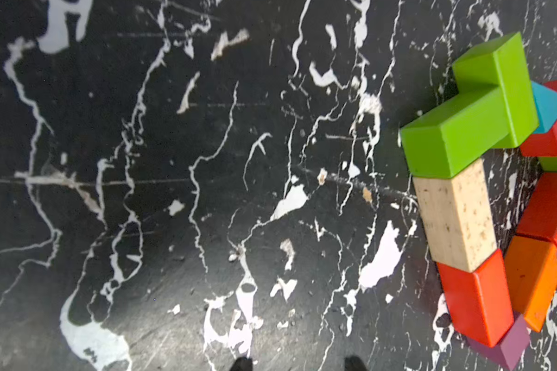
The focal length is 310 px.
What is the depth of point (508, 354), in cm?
21.7
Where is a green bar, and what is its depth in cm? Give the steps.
Position in the image: (456, 132)
Endpoints: (408, 164), (504, 106)
Size in the image = sqrt((504 - 408)^2 + (164 - 106)^2) = 112 px
Real size: about 6.5 cm
Depth = focal length * real size / size in the image = 310 * 6.5 / 112 = 18.0 cm
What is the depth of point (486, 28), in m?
0.218
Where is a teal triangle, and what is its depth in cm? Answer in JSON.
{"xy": [552, 101], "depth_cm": 21.3}
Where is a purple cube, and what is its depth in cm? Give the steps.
Position in the image: (506, 354)
Endpoints: (485, 356), (528, 334)
Size in the image = sqrt((528 - 485)^2 + (356 - 334)^2) = 48 px
Real size: about 3.4 cm
Depth = focal length * real size / size in the image = 310 * 3.4 / 48 = 22.0 cm
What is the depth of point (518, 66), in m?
0.190
